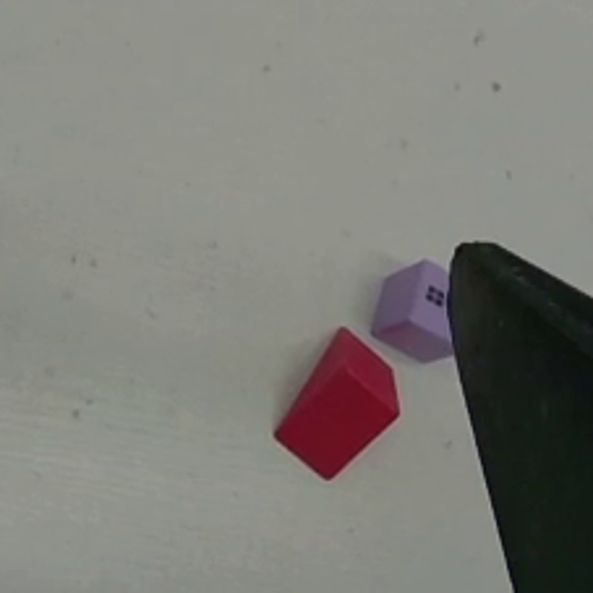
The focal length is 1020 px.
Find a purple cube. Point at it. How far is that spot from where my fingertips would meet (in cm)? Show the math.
Where the fingertips would meet: pixel (132, 315), depth ≈ 14.8 cm
Purple cube: pixel (414, 320), depth ≈ 40.9 cm
Ahead = object depth - fingertip depth = 40.9 - 14.8 = 26.1 cm
Right of the fingertips ≈ 9.9 cm
Down from the fingertips ≈ 4.5 cm
Distance = √(ahead² + right² + down²) = √(26.1² + 9.9² + 4.5²) = 28.3 cm
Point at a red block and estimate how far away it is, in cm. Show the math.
Pixel: (343, 406)
Opposite edges: (299, 454), (380, 359)
Size in the image = √((380 - 299)² + (454 - 359)²) = 125 px
Physical size ≈ 5.0 cm
Depth = focal length · physical size / size in the image = 1020 · 5.0 / 125 = 40.8 cm
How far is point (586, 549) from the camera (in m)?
0.10
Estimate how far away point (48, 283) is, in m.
0.39
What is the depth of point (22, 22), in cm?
42.5
